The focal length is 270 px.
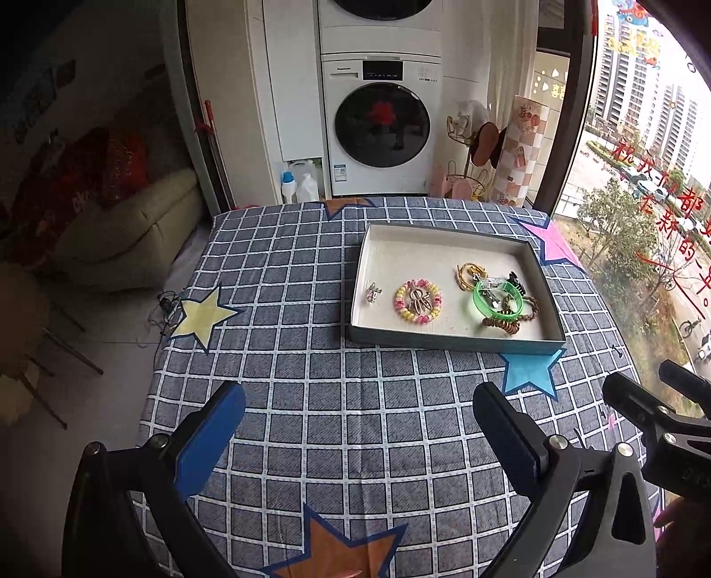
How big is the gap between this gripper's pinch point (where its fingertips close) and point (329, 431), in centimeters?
17.7

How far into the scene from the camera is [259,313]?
0.374m

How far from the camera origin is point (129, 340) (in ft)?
3.183

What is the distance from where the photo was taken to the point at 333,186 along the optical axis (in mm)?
1510

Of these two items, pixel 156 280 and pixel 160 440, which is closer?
pixel 160 440

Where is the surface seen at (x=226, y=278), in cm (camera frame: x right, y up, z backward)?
(-22.2, 4.4, -42.3)

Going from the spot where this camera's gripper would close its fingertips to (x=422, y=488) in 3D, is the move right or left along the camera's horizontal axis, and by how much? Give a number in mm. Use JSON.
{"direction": "right", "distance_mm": 66}

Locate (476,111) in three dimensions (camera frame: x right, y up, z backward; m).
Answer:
(0.581, 0.953, -1.019)

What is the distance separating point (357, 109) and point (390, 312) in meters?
1.250

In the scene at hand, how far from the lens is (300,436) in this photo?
0.268 metres

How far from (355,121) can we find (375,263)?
3.778 feet

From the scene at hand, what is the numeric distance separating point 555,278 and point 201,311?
0.606m

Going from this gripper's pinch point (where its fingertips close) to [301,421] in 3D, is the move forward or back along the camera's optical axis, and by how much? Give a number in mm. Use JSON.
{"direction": "forward", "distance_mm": 149}

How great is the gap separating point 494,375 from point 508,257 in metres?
0.237

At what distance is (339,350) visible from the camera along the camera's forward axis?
0.334 metres

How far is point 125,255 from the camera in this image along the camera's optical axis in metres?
0.867

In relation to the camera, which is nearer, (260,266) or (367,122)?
(260,266)

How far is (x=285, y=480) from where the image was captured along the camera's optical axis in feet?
0.773

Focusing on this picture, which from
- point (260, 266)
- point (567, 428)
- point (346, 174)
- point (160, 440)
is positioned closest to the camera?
point (160, 440)

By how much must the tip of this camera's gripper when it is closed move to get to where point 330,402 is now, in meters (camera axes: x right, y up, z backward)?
(-0.031, -0.075, -0.163)

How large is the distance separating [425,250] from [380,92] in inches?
44.63

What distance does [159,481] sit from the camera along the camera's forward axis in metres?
0.048

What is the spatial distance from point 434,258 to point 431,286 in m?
0.070

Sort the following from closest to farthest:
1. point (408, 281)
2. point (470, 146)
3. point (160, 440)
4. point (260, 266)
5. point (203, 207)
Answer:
point (160, 440)
point (408, 281)
point (260, 266)
point (470, 146)
point (203, 207)

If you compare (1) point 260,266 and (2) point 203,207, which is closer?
(1) point 260,266

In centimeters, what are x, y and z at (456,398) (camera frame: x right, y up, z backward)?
(11.3, -10.9, -28.9)

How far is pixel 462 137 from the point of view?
114.4 cm
